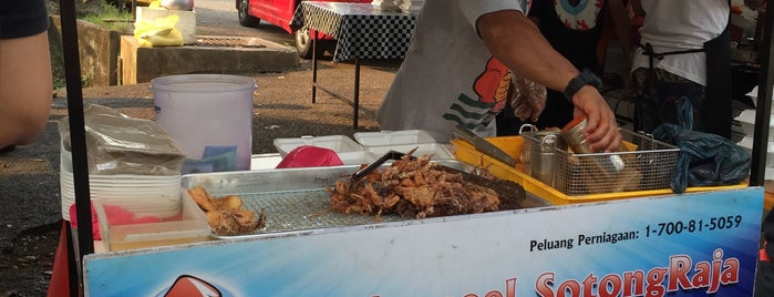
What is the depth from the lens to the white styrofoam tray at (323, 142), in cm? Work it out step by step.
Edges: (274, 146), (356, 143)
Actual size across the view ≈ 24.5 cm
Size in the image = √((356 − 274)² + (146 − 143)²) = 82 px
Focal length ≈ 780 px
Depth = focal length × actual size / size in the image = 780 × 24.5 / 82 = 233.0 cm
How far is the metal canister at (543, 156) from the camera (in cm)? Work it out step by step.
Edges: (551, 132), (545, 184)
Actual size across the view ≈ 12.1 cm
Size in the image = √((551 − 545)² + (184 − 132)²) = 52 px
Depth = focal length × actual size / size in the image = 780 × 12.1 / 52 = 181.5 cm
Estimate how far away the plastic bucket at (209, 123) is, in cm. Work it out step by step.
Edges: (149, 87), (256, 87)
Actual size across the view ≈ 26.9 cm
Size in the image = 256 − 149 = 107 px
Depth = focal length × actual size / size in the image = 780 × 26.9 / 107 = 196.1 cm
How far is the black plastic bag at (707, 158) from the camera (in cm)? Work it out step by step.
Edges: (652, 133), (748, 175)
Actual size across the view ≈ 25.3 cm
Size in the image = √((748 − 652)² + (175 − 133)²) = 105 px
Depth = focal length × actual size / size in the image = 780 × 25.3 / 105 = 187.9 cm
